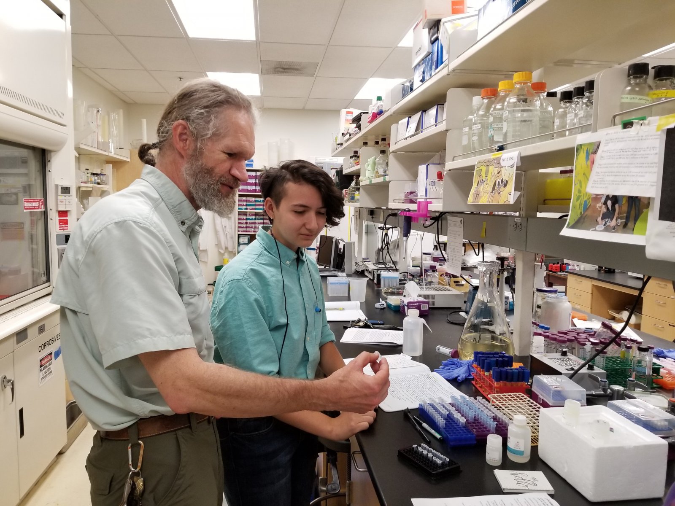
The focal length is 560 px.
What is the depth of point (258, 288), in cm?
159.5
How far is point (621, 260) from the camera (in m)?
1.36
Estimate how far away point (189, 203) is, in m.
1.39
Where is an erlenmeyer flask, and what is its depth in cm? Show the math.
Position in the image: (486, 318)
Opposite edges: (482, 351), (491, 262)
Span in pixels = √((491 − 482)² + (351 − 262)²) = 89 px
True span ≈ 30.9 cm
Depth = focal length × true span / span in pixels = 560 × 30.9 / 89 = 194.4 cm
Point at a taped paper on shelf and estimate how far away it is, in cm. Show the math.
Position in the image: (602, 205)
Opposite edges: (576, 138), (624, 243)
Span in pixels = √((624 − 576)² + (243 − 138)²) = 115 px
True span ≈ 23.8 cm
Depth = focal length × true span / span in pixels = 560 × 23.8 / 115 = 115.9 cm
